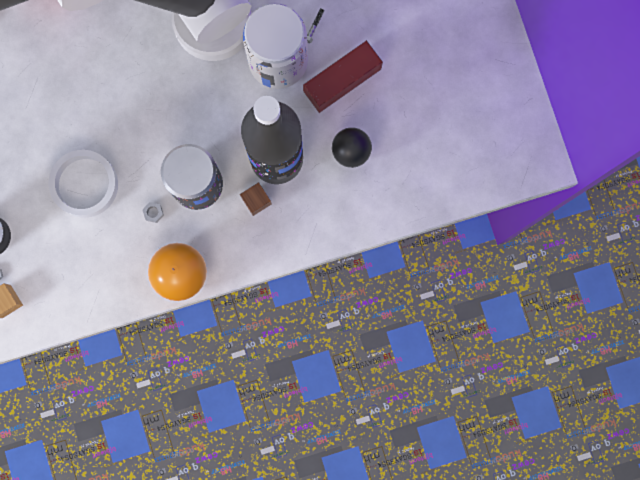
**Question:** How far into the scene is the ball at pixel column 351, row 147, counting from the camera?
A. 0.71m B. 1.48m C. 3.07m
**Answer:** B. 1.48m

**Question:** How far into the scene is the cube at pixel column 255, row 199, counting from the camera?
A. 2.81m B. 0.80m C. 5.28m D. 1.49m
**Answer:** D. 1.49m

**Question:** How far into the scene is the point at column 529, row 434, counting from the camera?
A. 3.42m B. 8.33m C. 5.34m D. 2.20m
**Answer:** D. 2.20m

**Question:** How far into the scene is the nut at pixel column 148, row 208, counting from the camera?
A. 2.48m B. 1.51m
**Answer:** B. 1.51m

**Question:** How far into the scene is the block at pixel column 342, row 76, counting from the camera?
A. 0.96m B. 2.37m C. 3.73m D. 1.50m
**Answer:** D. 1.50m

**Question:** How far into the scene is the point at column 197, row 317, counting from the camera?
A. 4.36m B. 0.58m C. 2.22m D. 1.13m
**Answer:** C. 2.22m

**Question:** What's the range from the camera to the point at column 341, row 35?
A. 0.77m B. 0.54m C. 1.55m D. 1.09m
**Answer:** C. 1.55m

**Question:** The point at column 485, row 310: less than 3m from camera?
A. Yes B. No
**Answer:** A. Yes

